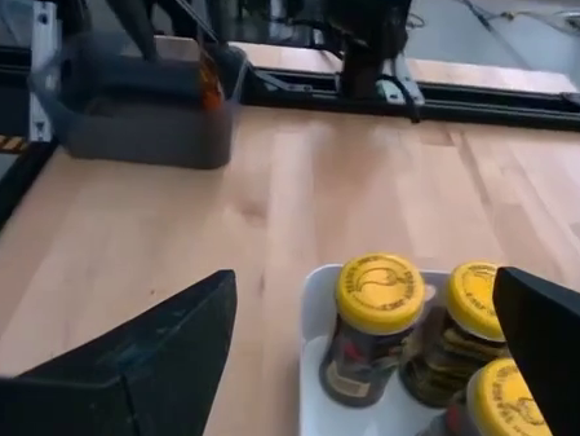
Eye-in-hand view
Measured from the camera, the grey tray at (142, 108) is 21.2 in away.
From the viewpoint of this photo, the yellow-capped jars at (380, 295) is 8.8 in away.
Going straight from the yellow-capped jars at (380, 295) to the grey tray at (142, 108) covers 16.8 in.
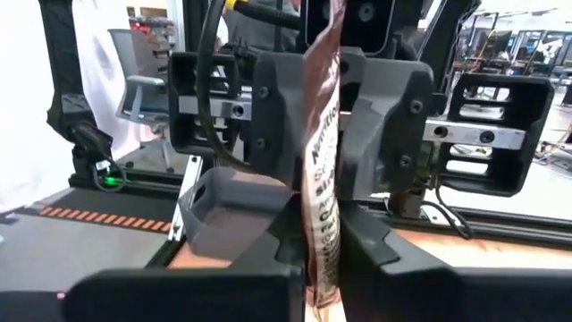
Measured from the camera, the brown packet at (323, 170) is 3.0 in away.
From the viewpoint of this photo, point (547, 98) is 5.2 in away.
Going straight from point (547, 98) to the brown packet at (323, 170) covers 4.9 in.
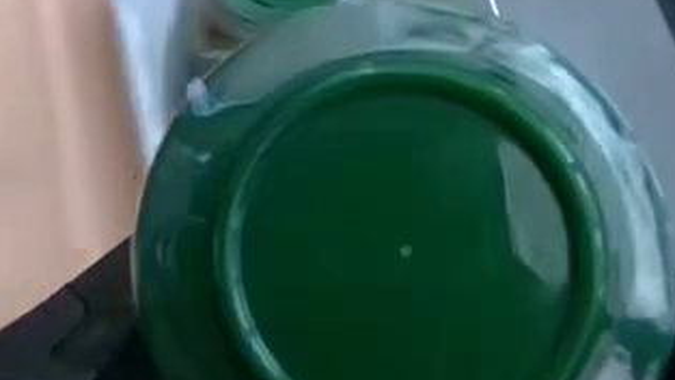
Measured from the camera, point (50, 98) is 11.2 in away.
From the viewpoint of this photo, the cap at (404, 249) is 2.6 in away.
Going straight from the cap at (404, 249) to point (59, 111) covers 10.0 in.
